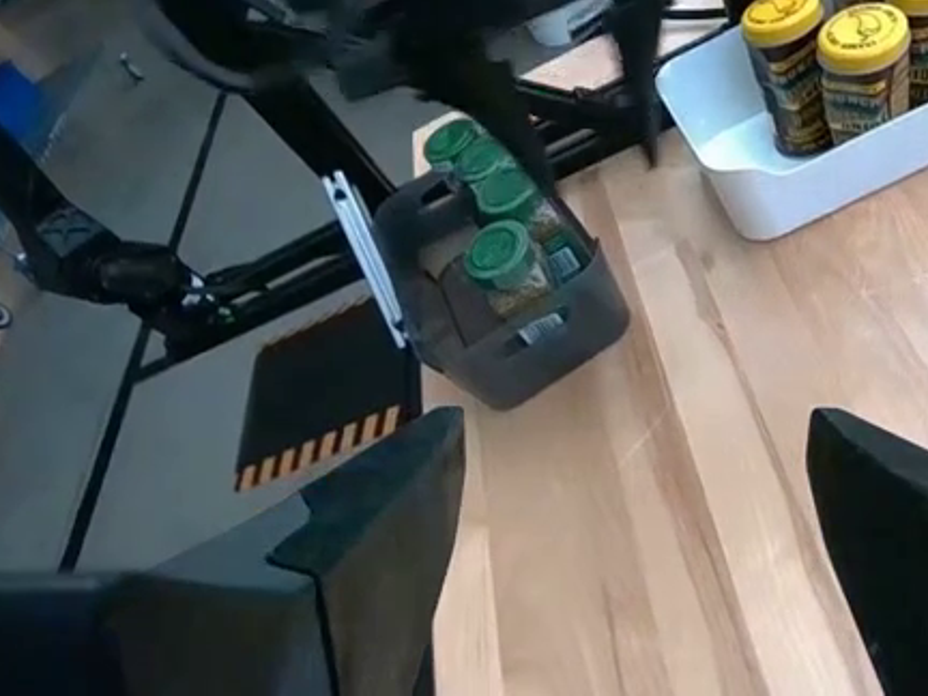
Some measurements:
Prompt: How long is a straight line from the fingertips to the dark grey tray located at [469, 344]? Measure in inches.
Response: About 13.3 in from the dark grey tray located at [469, 344].

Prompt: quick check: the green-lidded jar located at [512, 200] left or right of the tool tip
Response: The answer is left.

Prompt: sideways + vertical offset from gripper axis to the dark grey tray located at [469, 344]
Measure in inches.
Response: The sideways and vertical offset from the gripper's axis to the dark grey tray located at [469, 344] is 2.9 in to the left and 4.6 in down.

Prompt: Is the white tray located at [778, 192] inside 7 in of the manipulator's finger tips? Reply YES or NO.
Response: NO.

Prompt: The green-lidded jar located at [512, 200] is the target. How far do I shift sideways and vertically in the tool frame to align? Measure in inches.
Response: The alignment correction needed for the green-lidded jar located at [512, 200] in the tool frame is 1.8 in to the left and 1.3 in down.

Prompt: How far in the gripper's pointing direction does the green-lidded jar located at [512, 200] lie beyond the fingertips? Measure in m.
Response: Approx. 0.336 m.

